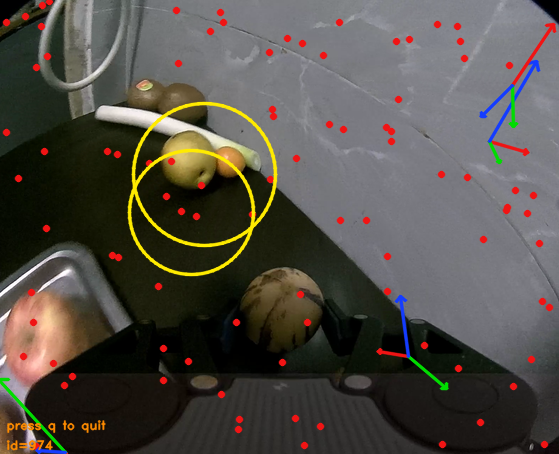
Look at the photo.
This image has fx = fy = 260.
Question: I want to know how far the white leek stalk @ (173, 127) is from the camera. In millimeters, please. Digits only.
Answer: 278

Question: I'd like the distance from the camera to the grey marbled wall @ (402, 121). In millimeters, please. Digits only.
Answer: 167

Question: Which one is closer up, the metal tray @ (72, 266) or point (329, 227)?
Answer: metal tray @ (72, 266)

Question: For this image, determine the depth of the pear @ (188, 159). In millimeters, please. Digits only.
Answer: 214

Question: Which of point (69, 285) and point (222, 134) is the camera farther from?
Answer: point (222, 134)

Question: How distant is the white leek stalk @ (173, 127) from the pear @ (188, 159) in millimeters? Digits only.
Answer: 101

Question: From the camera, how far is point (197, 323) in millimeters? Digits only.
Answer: 98

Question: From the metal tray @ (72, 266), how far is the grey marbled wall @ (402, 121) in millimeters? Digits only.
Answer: 276

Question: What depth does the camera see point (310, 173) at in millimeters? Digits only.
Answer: 253

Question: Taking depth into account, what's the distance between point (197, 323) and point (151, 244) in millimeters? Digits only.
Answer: 134

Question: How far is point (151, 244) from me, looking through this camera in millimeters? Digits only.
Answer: 205

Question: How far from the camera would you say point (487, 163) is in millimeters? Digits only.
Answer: 133

